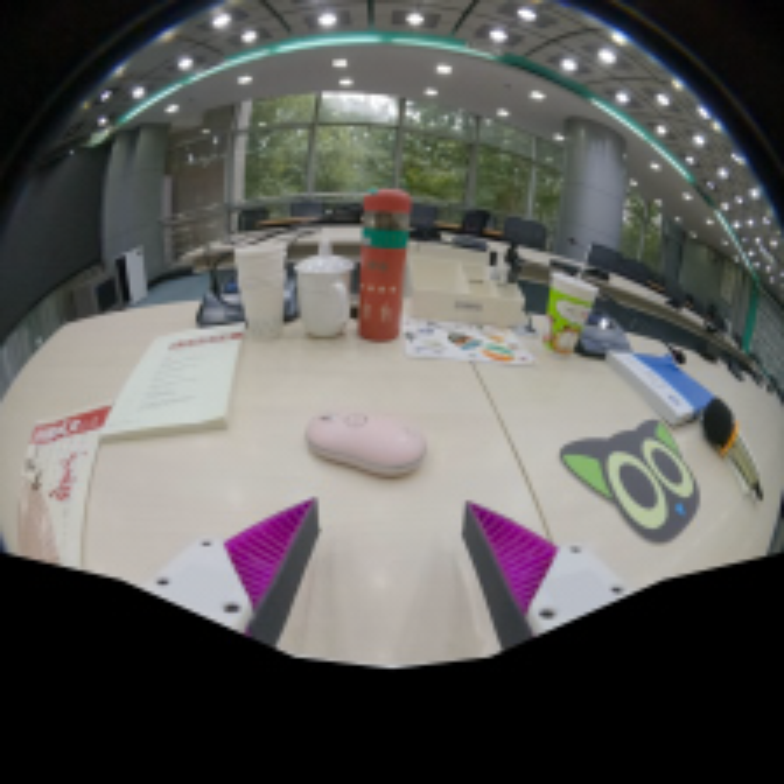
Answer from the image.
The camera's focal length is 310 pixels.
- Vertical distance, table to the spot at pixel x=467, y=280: 70 millimeters
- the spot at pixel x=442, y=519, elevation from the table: 0 millimeters
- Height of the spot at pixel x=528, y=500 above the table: 0 millimeters
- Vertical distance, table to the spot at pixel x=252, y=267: 115 millimeters
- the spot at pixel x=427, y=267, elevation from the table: 78 millimeters
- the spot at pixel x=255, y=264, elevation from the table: 119 millimeters
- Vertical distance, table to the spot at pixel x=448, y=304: 32 millimeters
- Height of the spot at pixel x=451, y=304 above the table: 32 millimeters
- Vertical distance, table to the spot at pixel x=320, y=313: 43 millimeters
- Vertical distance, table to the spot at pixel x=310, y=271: 106 millimeters
